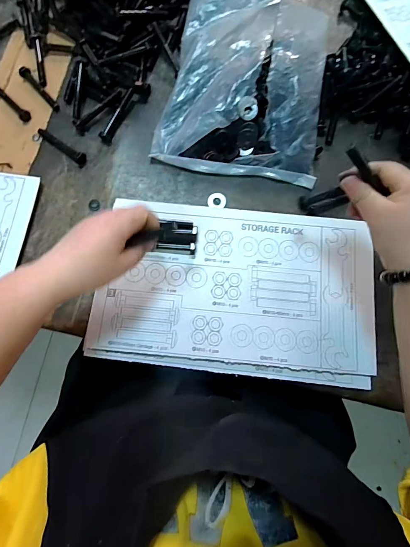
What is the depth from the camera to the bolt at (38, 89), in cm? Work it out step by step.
Edges: (20, 67), (59, 110)
Real size parallel to the image plane ≈ 8.2 cm
Size in pixels = √((59 − 20)² + (110 − 67)²) = 58 px
Focal length ≈ 320 px
Distance = focal length × real size ÷ size in pixels = 320 × 8.2 ÷ 58 = 45.2 cm
